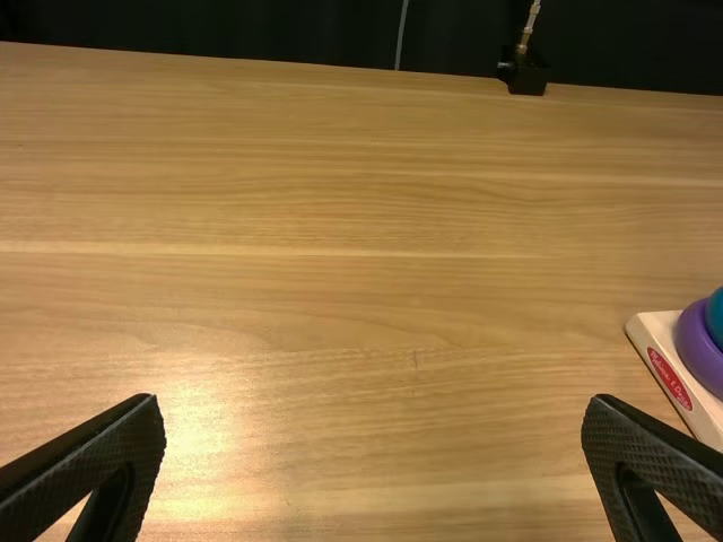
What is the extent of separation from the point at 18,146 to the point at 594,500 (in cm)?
47.6

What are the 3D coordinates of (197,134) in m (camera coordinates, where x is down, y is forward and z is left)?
(-0.123, 0.405, 0.155)

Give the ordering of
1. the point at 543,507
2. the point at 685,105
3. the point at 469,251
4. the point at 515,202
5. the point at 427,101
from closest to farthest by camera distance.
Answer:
the point at 543,507, the point at 469,251, the point at 515,202, the point at 427,101, the point at 685,105

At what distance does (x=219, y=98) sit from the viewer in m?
0.461

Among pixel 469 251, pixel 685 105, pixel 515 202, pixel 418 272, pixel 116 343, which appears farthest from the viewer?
pixel 685 105

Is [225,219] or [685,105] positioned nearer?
[225,219]

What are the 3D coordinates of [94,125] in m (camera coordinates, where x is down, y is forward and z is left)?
(-0.130, 0.398, 0.247)

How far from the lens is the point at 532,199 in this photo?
384 mm

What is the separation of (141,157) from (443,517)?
35.0cm

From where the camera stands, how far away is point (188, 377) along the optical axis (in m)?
0.229

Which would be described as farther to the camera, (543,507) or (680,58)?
(680,58)

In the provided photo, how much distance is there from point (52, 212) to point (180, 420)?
0.198 metres

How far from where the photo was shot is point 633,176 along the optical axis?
432mm

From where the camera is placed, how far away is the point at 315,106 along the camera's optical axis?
1.545 feet

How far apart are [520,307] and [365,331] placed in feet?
0.347

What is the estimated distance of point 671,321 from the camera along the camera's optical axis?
26.5 centimetres

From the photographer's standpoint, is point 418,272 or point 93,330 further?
point 418,272

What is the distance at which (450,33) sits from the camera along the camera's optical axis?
55.4 centimetres

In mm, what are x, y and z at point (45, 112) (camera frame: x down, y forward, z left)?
(-146, 407, 298)

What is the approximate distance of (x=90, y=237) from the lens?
0.295 meters

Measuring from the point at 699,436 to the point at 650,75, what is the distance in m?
0.569

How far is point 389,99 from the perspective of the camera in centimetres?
50.1

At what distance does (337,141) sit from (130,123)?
0.193 metres
